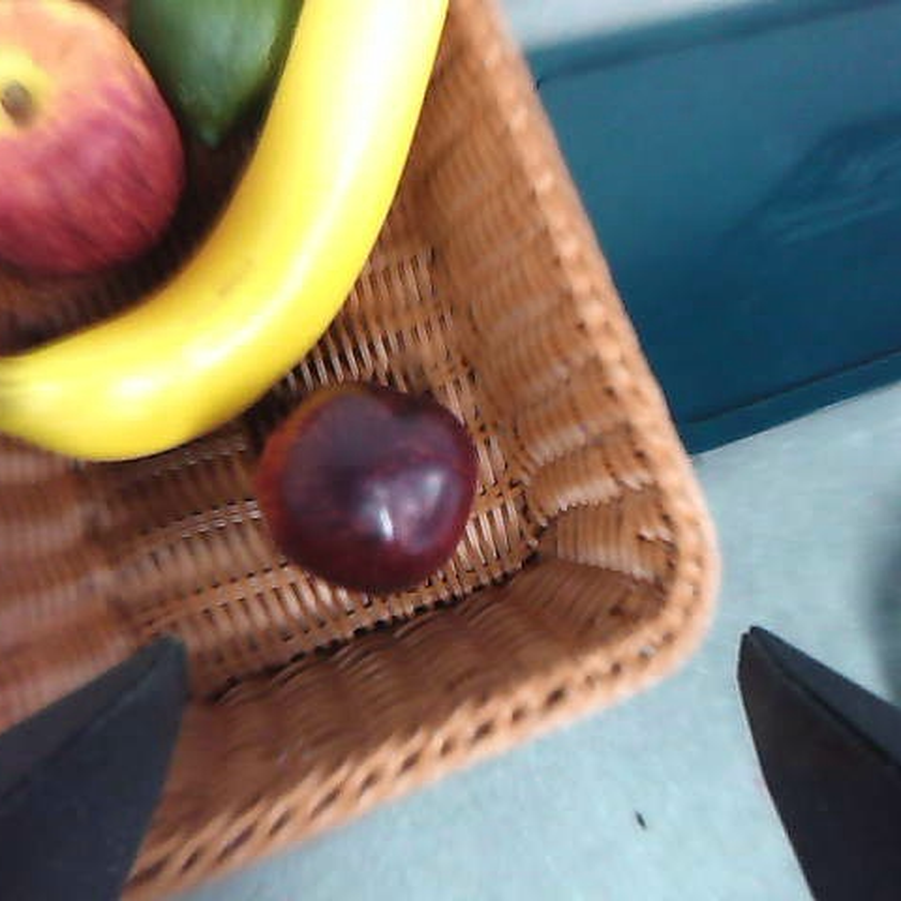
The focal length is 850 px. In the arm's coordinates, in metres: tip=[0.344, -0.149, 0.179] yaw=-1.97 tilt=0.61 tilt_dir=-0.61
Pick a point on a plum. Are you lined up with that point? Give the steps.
Plum: at (368, 485)
Going straight down, the gripper lands at: (409, 655)
Gap right in the image ≈ -0.013 m
Gap up in the image ≈ 0.042 m
Image right, in the arm's axes = (cos(yaw), sin(yaw)) = (cos(-1.97), sin(-1.97)) = (-0.389, -0.921)
Image up, in the arm's axes = (-sin(yaw), cos(yaw)) = (0.921, -0.389)
Move = gap right · image right + gap up · image up = -0.013 · (-0.389, -0.921) + 0.042 · (0.921, -0.389) = (0.044, -0.004) m
Goal = tip + move = (0.344, -0.149) + (0.044, -0.004) = (0.388, -0.153) m
Length of the move = √(0.044² + (-0.004)²) = 0.044 m
Lined up (within 0.02 m)? 0.044 ≥ 0.02, so no
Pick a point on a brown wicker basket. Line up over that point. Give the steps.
Brown wicker basket: at (603, 472)
Going straight down, the gripper lands at: (409, 655)
Gap right in the image ≈ 0.055 m
Gap up in the image ≈ 0.052 m
Image right, in the arm's axes = (cos(yaw), sin(yaw)) = (cos(-1.97), sin(-1.97)) = (-0.389, -0.921)
Image up, in the arm's axes = (-sin(yaw), cos(yaw)) = (0.921, -0.389)
Move = gap right · image right + gap up · image up = 0.055 · (-0.389, -0.921) + 0.052 · (0.921, -0.389) = (0.026, -0.071) m
Goal = tip + move = (0.344, -0.149) + (0.026, -0.071) = (0.370, -0.220) m
Length of the move = √(0.026² + (-0.071)²) = 0.076 m
Lined up to begin with (within 0.02 m)? 0.076 ≥ 0.02, so no
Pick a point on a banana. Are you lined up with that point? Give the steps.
Banana: at (229, 282)
Going straight down, the gripper lands at: (409, 655)
Gap right in the image ≈ -0.052 m
Gap up in the image ≈ 0.101 m
Image right, in the arm's axes = (cos(yaw), sin(yaw)) = (cos(-1.97), sin(-1.97)) = (-0.389, -0.921)
Image up, in the arm's axes = (-sin(yaw), cos(yaw)) = (0.921, -0.389)
Move = gap right · image right + gap up · image up = -0.052 · (-0.389, -0.921) + 0.101 · (0.921, -0.389) = (0.113, 0.009) m
Goal = tip + move = (0.344, -0.149) + (0.113, 0.009) = (0.457, -0.140) m
Length of the move = √(0.113² + 0.009²) = 0.113 m
Lined up (within 0.02 m)? 0.113 ≥ 0.02, so no
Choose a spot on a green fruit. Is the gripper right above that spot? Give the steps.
Green fruit: at (218, 45)
Going straight down, the gripper lands at: (409, 655)
Gap right in the image ≈ -0.058 m
Gap up in the image ≈ 0.168 m
Image right, in the arm's axes = (cos(yaw), sin(yaw)) = (cos(-1.97), sin(-1.97)) = (-0.389, -0.921)
Image up, in the arm's axes = (-sin(yaw), cos(yaw)) = (0.921, -0.389)
Move = gap right · image right + gap up · image up = -0.058 · (-0.389, -0.921) + 0.168 · (0.921, -0.389) = (0.177, -0.012) m
Goal = tip + move = (0.344, -0.149) + (0.177, -0.012) = (0.521, -0.161) m
Length of the move = √(0.177² + (-0.012)²) = 0.177 m
Lined up (within 0.02 m)? 0.177 ≥ 0.02, so no
